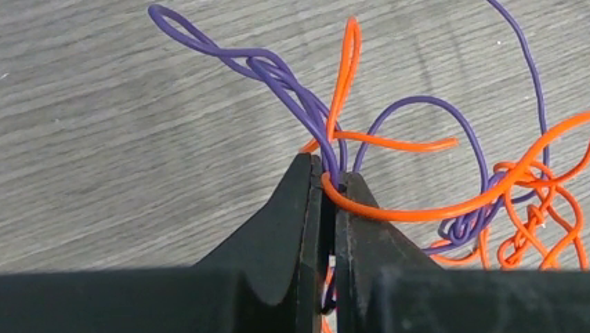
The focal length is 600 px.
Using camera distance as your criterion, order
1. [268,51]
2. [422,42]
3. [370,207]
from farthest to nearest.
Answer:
1. [422,42]
2. [268,51]
3. [370,207]

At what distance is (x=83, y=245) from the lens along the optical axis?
0.211m

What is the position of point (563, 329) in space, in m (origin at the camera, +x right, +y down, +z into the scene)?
(0.015, 0.009, 0.033)

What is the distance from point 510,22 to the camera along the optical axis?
0.238 metres

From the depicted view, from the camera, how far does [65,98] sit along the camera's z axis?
206 mm

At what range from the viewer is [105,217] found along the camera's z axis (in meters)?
0.211

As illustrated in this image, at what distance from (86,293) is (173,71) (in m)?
0.184

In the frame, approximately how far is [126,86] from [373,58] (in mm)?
91

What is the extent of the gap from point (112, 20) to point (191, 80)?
0.033 meters

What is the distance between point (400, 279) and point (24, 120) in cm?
19.1

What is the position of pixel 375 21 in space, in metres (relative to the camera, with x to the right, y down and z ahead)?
(0.031, -0.056, 0.226)

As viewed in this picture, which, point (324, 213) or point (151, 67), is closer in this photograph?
point (324, 213)

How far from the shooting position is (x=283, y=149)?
0.729 ft

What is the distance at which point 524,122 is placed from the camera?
24.2cm

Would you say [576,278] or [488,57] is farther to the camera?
[488,57]

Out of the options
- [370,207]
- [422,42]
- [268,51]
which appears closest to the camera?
[370,207]

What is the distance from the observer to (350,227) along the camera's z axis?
3.99 inches

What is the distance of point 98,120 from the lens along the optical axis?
0.209 metres

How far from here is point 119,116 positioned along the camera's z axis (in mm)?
210

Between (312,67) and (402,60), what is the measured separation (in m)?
0.037

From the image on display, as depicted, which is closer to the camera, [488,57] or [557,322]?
[557,322]

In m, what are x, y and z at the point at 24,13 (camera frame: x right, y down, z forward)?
(-0.089, -0.051, 0.201)

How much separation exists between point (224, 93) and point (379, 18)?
66 mm
